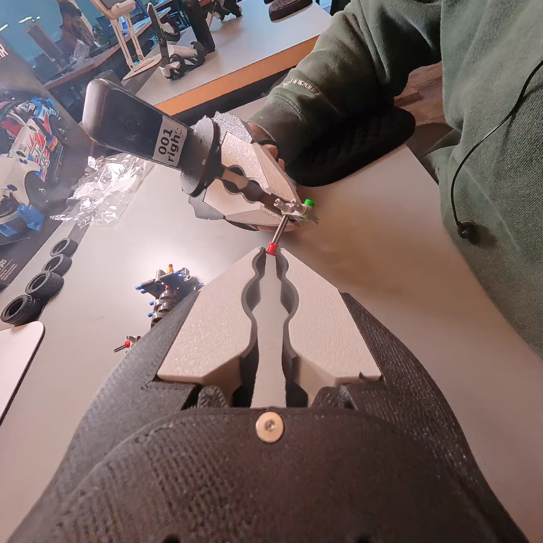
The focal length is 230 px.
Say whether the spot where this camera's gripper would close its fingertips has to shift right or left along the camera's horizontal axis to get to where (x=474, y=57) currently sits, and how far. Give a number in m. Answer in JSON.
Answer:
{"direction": "right", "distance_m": 0.154}

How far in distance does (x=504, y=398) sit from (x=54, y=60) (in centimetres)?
461.2

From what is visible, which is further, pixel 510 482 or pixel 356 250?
pixel 356 250

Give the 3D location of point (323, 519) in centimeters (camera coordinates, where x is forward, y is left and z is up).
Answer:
(3.8, -0.9, -4.2)

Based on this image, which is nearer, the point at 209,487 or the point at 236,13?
the point at 209,487

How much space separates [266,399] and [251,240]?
182 millimetres

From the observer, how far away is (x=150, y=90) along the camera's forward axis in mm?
652

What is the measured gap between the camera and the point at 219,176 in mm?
201

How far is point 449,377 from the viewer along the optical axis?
0.162 metres

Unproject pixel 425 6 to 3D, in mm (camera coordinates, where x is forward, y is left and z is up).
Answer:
(222, -150, 258)

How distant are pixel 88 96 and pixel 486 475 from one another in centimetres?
36.5

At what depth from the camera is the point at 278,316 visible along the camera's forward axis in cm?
22.7

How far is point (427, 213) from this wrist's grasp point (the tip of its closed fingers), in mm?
192

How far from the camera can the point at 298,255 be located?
26.1 centimetres

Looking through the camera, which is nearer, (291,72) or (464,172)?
(464,172)

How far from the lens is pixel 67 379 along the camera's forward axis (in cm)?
26.2

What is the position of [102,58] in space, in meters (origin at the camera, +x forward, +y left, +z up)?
(2.273, 1.689, 2.129)

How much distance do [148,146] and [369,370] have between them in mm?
245

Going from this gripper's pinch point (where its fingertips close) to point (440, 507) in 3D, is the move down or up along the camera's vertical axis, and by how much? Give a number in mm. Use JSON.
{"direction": "down", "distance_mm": 56}

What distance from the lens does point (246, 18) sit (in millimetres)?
835

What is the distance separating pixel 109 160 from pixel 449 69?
638 millimetres

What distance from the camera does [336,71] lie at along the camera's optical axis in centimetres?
28.0

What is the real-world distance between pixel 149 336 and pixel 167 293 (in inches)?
7.29

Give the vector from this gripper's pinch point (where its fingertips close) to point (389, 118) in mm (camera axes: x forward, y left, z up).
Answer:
(163, -163, 198)

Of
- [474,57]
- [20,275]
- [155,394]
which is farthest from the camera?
[20,275]

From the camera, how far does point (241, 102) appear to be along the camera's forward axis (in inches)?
22.16

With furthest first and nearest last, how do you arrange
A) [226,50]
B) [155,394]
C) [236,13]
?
[236,13], [226,50], [155,394]
